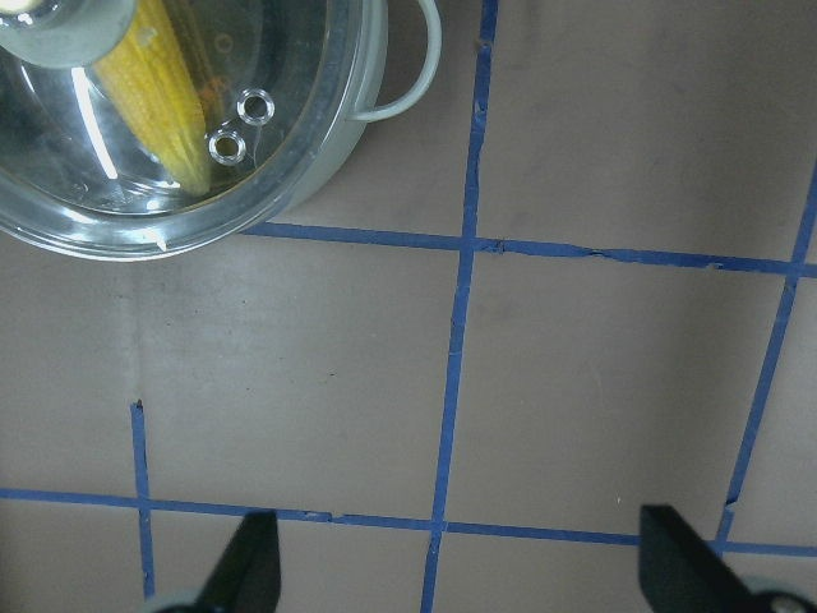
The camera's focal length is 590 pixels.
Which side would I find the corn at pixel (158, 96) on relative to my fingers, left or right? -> Left
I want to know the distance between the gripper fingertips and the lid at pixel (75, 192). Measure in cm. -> 26 centimetres
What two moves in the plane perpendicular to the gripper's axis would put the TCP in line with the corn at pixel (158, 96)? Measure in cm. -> 15 centimetres left, 15 centimetres up
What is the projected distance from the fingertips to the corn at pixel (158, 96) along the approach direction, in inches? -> 7 inches
